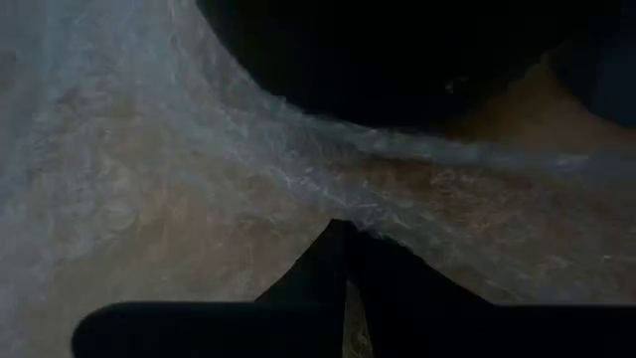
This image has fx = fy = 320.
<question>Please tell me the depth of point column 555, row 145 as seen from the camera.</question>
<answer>10.9 cm</answer>
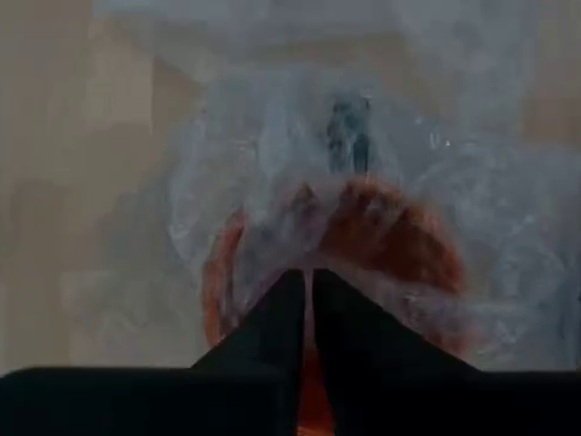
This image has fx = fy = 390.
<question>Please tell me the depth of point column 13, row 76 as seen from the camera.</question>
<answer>23.7 cm</answer>
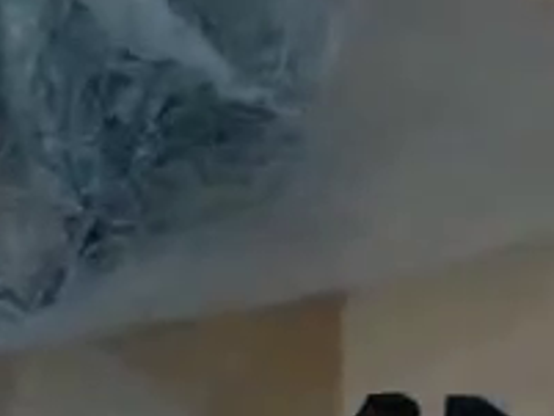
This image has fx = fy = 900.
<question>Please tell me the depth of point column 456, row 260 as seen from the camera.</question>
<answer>22.8 cm</answer>
